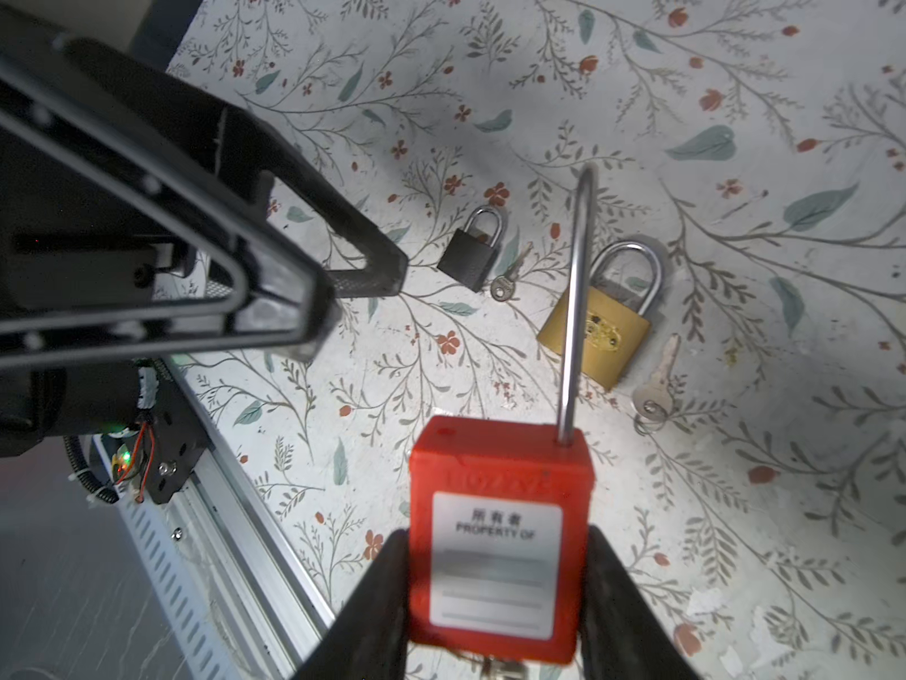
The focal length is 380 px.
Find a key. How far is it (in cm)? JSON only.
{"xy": [653, 402], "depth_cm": 19.8}
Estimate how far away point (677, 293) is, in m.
0.20
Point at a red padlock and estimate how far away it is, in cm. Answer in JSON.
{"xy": [501, 480], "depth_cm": 7.7}
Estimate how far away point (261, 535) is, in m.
0.28
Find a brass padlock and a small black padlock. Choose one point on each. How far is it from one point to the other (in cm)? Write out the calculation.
Brass padlock: at (619, 327), depth ≈ 19.6 cm
Small black padlock: at (468, 258), depth ≈ 24.0 cm
Gap in the image plane ≈ 9.1 cm
Depth gap = 24.0 - 19.6 = 4.4 cm
Total distance = √(gap in the image plane² + depth gap²) = √(9.1² + 4.4²) = 10.1 cm
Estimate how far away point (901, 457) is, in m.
0.16
